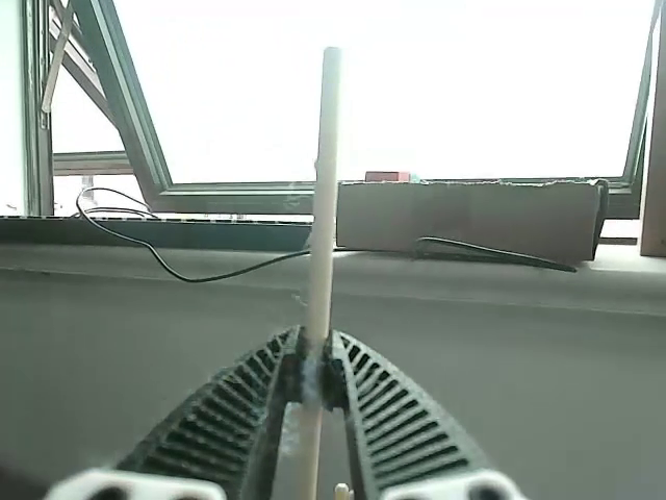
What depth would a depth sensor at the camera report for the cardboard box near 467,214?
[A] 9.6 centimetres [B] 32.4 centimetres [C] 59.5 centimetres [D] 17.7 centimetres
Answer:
B
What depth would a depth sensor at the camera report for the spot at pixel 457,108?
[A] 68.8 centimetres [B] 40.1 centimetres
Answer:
A
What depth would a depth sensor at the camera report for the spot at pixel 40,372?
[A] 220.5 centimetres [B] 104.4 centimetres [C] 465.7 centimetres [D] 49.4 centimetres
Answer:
D
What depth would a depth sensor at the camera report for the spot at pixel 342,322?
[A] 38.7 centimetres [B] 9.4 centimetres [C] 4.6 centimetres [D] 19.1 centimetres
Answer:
A
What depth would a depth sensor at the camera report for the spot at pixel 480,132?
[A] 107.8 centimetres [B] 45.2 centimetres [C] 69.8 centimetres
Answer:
C
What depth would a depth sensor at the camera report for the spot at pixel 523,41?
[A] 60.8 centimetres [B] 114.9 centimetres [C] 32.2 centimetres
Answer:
A
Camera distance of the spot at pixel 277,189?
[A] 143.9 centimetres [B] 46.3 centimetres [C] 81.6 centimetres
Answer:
C
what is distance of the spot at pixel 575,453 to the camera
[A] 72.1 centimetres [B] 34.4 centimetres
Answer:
B
